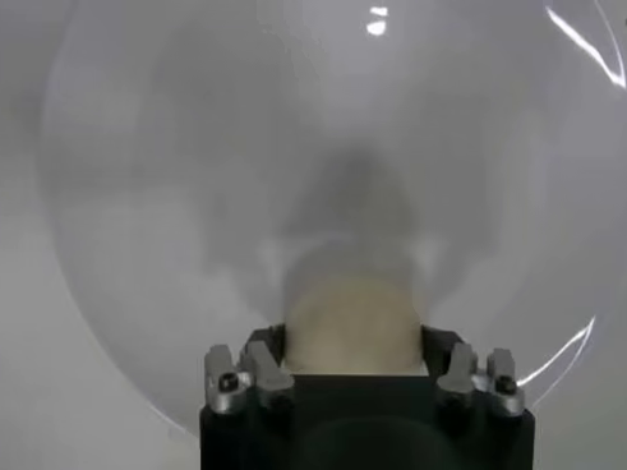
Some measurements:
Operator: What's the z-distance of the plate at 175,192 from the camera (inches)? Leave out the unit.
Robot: 9.0
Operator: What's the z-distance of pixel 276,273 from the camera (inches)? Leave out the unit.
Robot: 9.4
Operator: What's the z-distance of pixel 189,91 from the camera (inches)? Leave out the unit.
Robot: 8.8
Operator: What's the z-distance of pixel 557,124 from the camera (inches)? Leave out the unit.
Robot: 9.6
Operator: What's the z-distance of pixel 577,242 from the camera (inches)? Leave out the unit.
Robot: 9.9
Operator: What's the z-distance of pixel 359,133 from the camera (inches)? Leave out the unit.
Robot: 9.4
